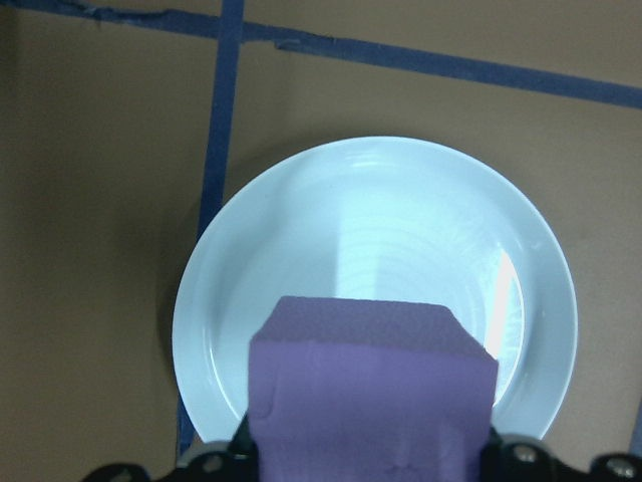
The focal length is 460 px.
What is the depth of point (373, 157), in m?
0.214
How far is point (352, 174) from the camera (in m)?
0.218
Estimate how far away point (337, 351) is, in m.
0.117
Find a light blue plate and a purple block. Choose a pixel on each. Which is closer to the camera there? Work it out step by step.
Light blue plate: pixel (381, 222), depth ≈ 22.6 cm
Purple block: pixel (371, 397), depth ≈ 11.7 cm
Depths: 11.7 < 22.6
Answer: purple block
